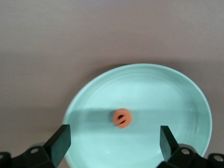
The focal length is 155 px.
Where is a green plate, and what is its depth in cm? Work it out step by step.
Position in the image: (157, 85)
Endpoints: (64, 115), (211, 115)
Size in the image = 211 - 64 = 147 px
Physical size ≈ 18.7 cm
Depth = focal length × physical size / size in the image = 155 × 18.7 / 147 = 19.7 cm
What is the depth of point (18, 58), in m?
0.190
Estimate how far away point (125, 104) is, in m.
0.212
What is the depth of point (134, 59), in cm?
20.4
